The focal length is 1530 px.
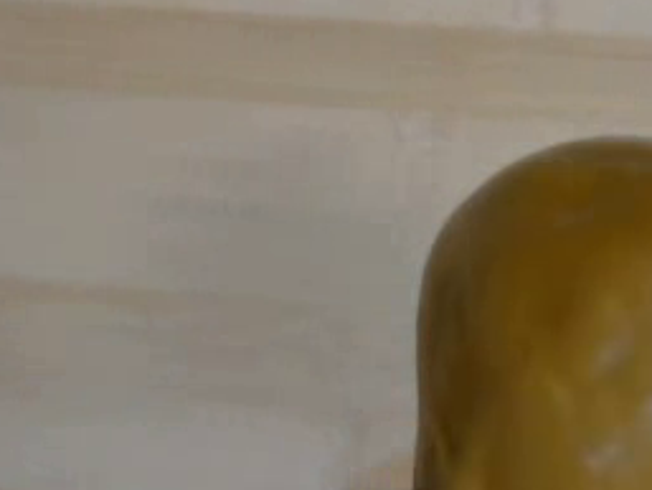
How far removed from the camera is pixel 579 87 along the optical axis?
1.119ft

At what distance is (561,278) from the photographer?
0.15 metres

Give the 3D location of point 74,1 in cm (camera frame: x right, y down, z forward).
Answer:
(-5.8, -5.7, 36.2)

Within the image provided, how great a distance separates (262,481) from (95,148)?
0.09 m

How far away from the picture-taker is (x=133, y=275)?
32.8cm

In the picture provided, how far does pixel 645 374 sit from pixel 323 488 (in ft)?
0.53

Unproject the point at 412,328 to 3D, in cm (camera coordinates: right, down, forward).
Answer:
(1.8, 1.7, 31.8)

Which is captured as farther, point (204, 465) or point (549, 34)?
point (549, 34)

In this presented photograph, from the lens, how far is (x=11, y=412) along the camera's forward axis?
316 millimetres

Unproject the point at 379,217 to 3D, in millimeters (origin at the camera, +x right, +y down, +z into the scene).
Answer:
(11, -6, 330)

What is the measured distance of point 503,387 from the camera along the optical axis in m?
0.15

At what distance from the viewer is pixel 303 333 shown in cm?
31.9

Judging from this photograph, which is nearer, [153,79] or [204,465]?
[204,465]

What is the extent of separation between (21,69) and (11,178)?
0.03m

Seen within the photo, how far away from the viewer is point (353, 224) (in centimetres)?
33.0

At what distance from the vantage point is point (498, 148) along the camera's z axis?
0.34m

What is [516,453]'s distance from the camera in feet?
0.49

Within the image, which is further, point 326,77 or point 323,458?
point 326,77

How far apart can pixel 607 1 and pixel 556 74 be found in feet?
0.07

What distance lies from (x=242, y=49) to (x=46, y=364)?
0.09 m
